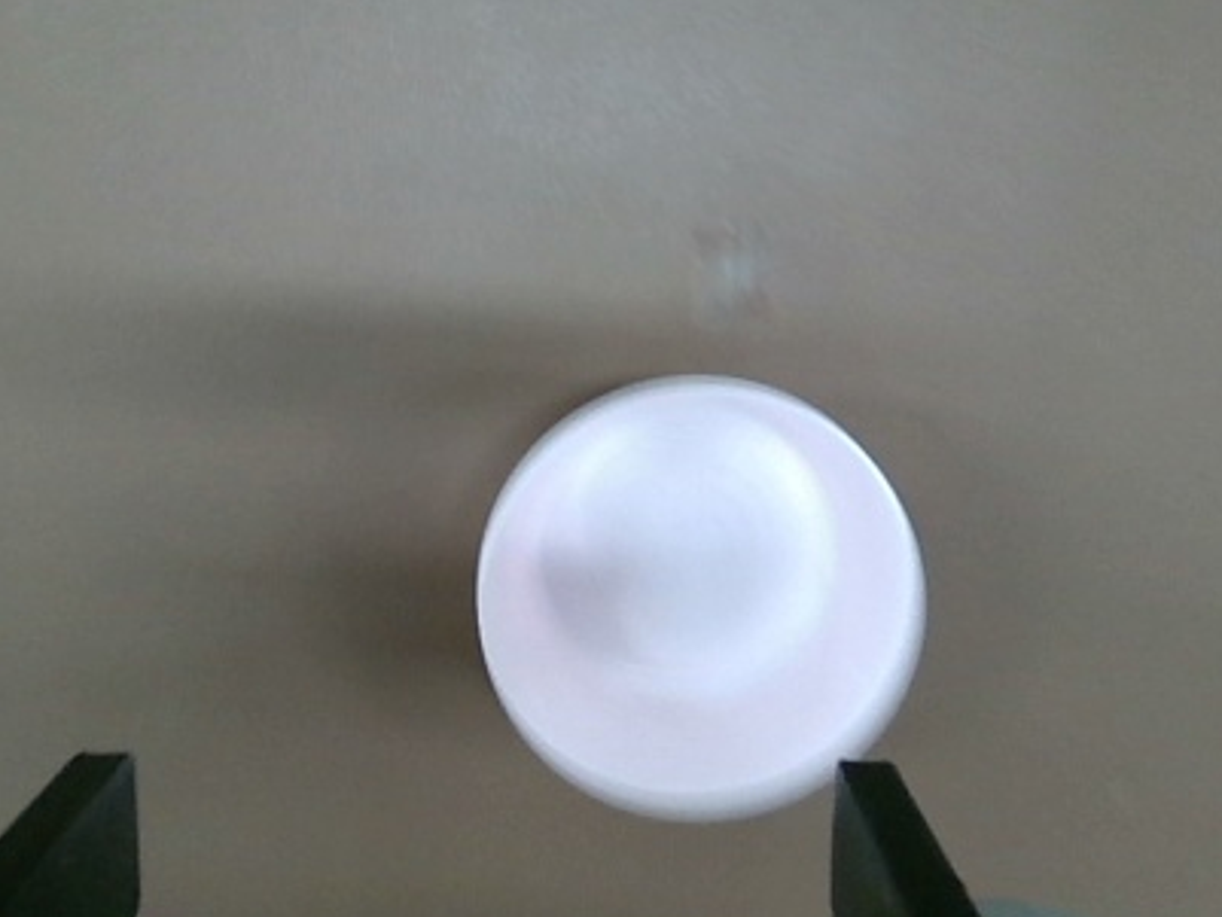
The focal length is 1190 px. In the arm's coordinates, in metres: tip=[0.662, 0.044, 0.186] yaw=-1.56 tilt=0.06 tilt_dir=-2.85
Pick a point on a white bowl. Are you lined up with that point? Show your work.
White bowl: at (699, 565)
Spot straight below the gripper: (519, 451)
Offset right in the image ≈ 0.054 m
Offset up in the image ≈ -0.037 m
Image right, in the arm's axes = (cos(yaw), sin(yaw)) = (cos(-1.56), sin(-1.56)) = (0.011, -1.000)
Image up, in the arm's axes = (-sin(yaw), cos(yaw)) = (1.000, 0.011)
Move = offset right × image right + offset up × image up = 0.054 × (0.011, -1.000) + (-0.037) × (1.000, 0.011) = (-0.036, -0.054) m
Goal = tip + move = (0.662, 0.044) + (-0.036, -0.054) = (0.626, -0.010) m
Distance to move = √((-0.036)² + (-0.054)²) = 0.065 m
Lined up (within 0.02 m)? 0.065 ≥ 0.02, so no
